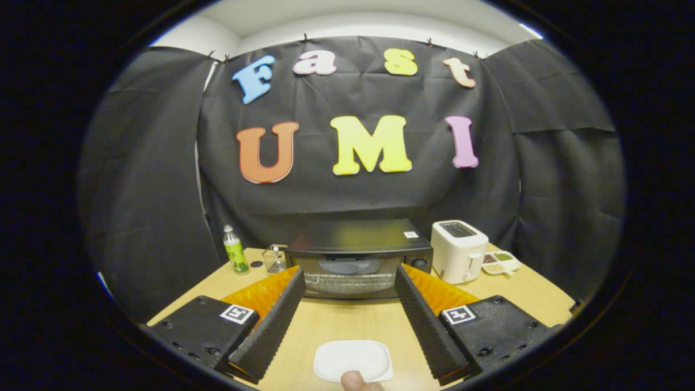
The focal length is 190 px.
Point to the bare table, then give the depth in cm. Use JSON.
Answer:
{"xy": [348, 322], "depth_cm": 32.9}

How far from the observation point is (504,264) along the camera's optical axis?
0.412m

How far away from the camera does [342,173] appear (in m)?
0.797

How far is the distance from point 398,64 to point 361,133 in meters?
0.580

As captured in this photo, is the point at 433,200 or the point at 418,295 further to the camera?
the point at 433,200

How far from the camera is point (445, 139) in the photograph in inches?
30.27

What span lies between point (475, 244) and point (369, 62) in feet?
3.570

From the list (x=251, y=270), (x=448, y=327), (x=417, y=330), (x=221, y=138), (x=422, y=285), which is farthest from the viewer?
(x=221, y=138)

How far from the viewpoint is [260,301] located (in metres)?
0.085

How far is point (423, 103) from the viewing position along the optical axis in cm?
79.9

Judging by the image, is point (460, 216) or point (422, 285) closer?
point (422, 285)

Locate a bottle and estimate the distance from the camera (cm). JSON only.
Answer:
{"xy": [235, 250], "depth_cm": 50.3}

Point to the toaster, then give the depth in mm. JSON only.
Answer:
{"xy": [458, 250], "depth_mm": 393}

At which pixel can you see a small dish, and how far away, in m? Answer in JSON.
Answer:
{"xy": [501, 262], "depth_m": 0.424}

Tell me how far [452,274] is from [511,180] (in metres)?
0.799

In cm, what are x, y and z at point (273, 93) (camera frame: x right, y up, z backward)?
(-38.4, 60.6, -78.7)

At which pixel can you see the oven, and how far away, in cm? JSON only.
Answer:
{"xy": [358, 259], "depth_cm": 36.4}

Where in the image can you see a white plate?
(353, 360)

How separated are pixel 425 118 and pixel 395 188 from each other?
1.432ft

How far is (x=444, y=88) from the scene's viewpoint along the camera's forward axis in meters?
0.776

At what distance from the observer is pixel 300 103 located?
793mm

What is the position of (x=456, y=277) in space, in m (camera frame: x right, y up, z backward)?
(0.293, -0.254, -0.402)

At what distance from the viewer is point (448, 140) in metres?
0.767
